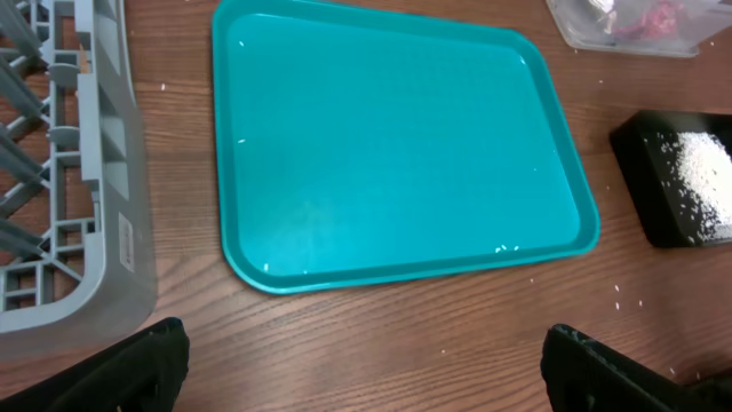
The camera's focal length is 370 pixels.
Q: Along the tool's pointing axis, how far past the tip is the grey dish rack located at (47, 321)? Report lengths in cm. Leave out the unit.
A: 5.8
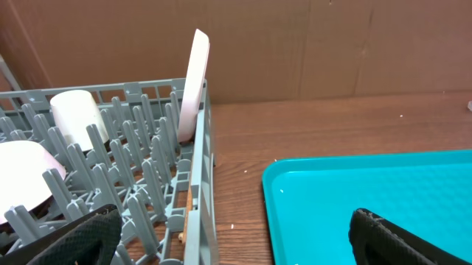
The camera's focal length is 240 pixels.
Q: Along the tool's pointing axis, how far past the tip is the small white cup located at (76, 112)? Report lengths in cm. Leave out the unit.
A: 27.2
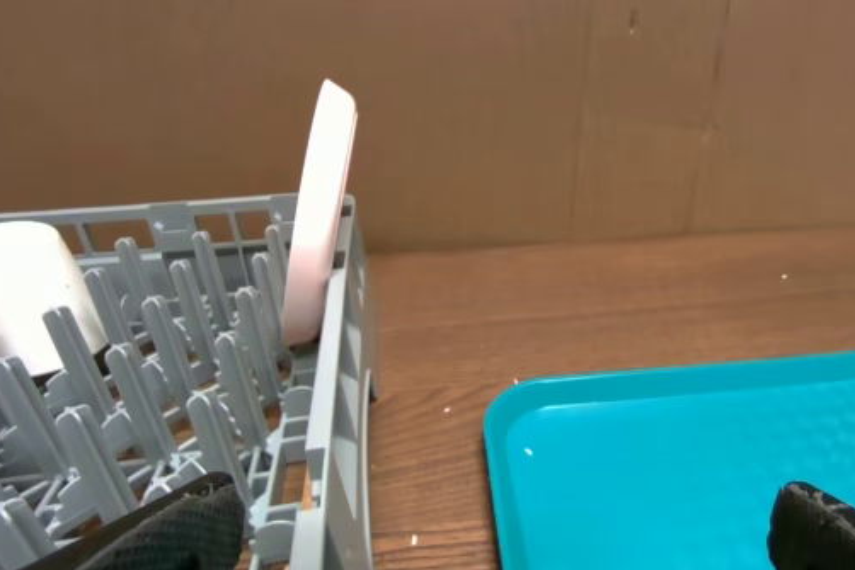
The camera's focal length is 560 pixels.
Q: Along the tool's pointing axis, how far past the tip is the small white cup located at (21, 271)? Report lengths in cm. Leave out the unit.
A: 24.0
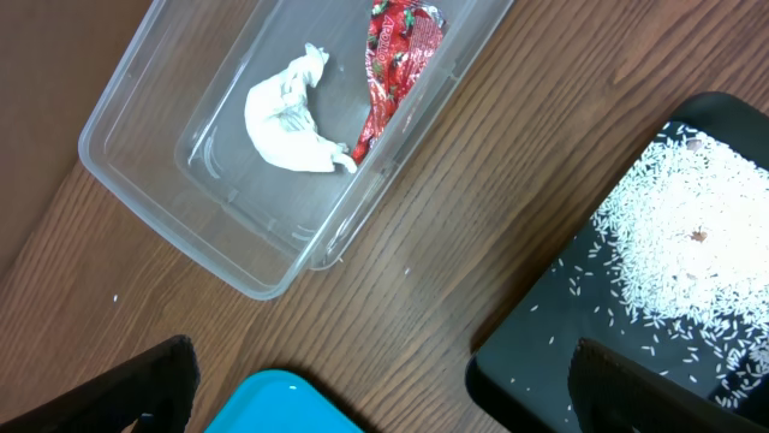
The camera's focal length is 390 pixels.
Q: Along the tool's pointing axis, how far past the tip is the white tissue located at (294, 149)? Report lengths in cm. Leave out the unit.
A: 23.1
